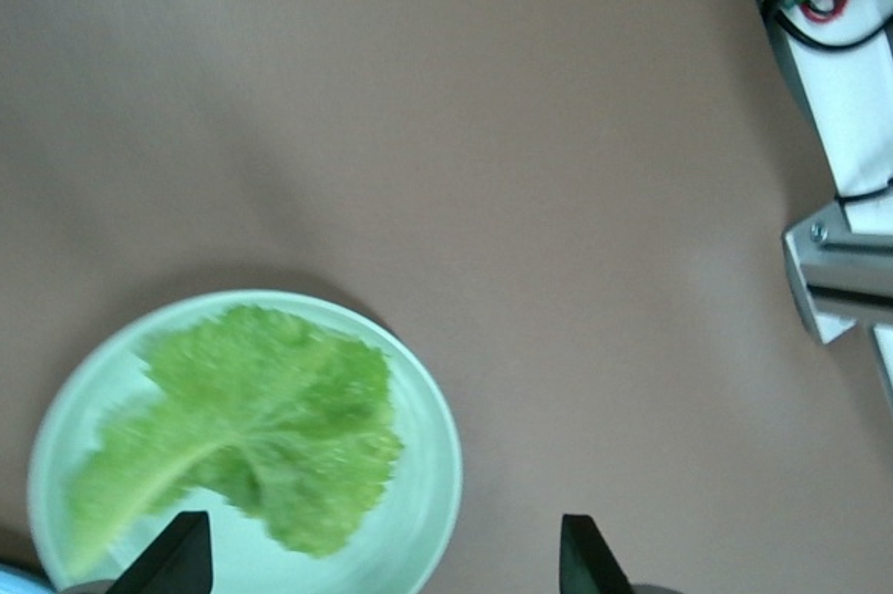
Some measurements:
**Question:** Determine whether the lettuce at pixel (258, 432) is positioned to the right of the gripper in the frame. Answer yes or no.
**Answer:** no

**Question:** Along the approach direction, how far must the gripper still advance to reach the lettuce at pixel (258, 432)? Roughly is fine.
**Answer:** around 0.12 m

